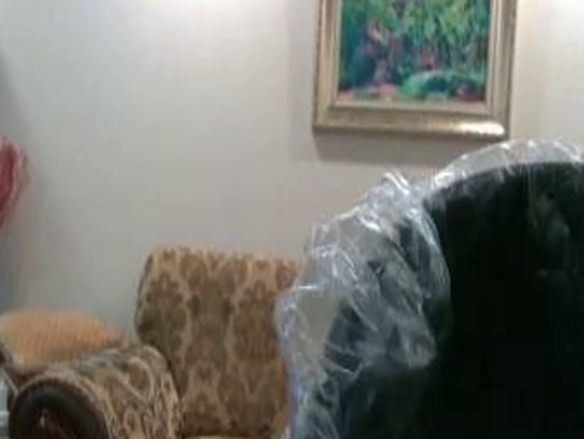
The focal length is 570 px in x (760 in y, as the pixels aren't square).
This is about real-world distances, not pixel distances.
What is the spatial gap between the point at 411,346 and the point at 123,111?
2.49 meters

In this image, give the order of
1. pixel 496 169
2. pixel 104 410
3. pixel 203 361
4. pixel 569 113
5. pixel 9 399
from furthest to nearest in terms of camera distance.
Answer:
1. pixel 569 113
2. pixel 203 361
3. pixel 9 399
4. pixel 104 410
5. pixel 496 169

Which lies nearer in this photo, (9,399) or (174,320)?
(9,399)

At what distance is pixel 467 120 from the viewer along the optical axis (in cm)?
242.0

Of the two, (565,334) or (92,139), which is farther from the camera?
(92,139)

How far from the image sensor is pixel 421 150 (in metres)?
2.43

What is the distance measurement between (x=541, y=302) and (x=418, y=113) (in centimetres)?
226.2

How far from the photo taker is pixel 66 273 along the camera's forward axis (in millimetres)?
2512

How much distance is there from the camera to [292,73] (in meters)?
2.49

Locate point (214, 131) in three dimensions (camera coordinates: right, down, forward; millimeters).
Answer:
(-346, -290, 2502)

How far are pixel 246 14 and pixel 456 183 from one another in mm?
2379

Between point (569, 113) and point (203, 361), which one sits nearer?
point (203, 361)

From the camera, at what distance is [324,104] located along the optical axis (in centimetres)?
246.2

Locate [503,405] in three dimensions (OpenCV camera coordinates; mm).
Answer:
(96, 63, 253)

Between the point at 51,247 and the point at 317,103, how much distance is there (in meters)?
1.29

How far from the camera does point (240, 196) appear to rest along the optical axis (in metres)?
2.48

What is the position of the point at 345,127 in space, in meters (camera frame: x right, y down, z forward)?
(0.228, -0.294, 2.454)

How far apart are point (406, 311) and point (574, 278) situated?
8.6 centimetres

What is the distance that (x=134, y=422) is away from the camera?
169.6 cm

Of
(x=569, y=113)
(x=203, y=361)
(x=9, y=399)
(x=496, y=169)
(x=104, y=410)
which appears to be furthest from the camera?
(x=569, y=113)

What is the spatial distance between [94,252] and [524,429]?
2.47 metres

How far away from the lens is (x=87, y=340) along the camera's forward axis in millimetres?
2088

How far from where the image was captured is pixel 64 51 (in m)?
2.56
